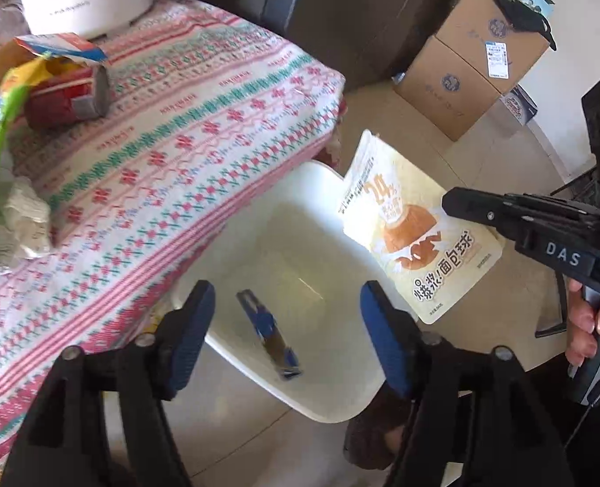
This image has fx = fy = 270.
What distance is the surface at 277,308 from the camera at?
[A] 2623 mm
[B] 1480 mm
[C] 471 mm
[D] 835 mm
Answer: [C] 471 mm
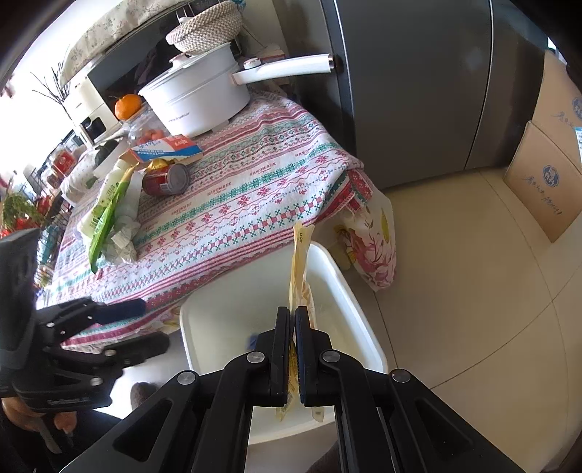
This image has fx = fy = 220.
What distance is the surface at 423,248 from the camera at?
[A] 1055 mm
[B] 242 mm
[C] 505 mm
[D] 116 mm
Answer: [C] 505 mm
